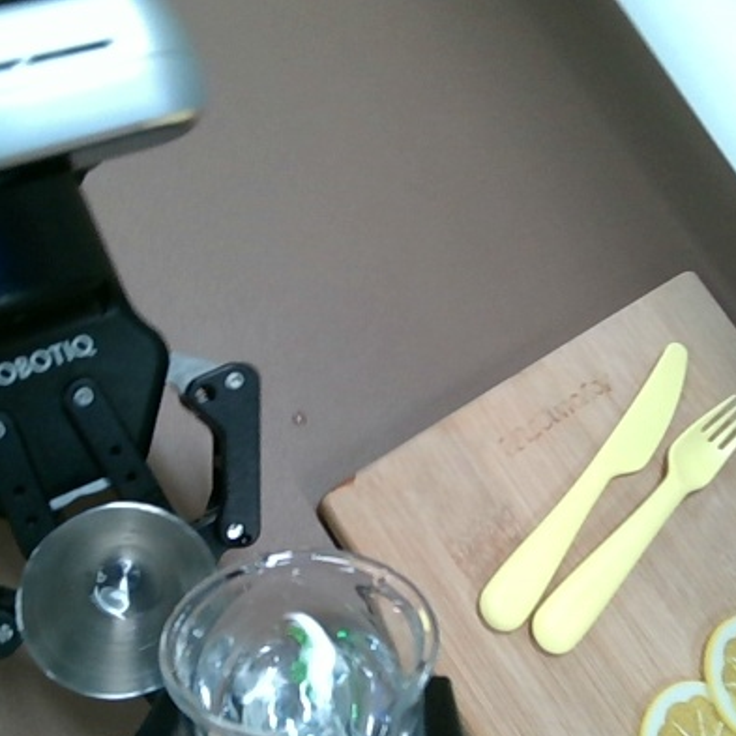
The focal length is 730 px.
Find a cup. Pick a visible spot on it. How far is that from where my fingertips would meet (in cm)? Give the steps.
Where the fingertips would meet: at (314, 714), depth ≈ 16.4 cm
Cup: at (296, 654), depth ≈ 14.6 cm
Forward = object depth - fingertip depth = 14.6 - 16.4 = -1.8 cm
Right of the fingertips ≈ -0.2 cm
Down from the fingertips ≈ -1.9 cm
Distance = sqrt(forward^2 + right^2 + down^2) = sqrt((-1.8)^2 + (-0.2)^2 + (-1.9)^2) = 2.6 cm
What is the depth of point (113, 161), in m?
0.350
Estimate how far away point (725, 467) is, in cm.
35.6
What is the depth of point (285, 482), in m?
0.326
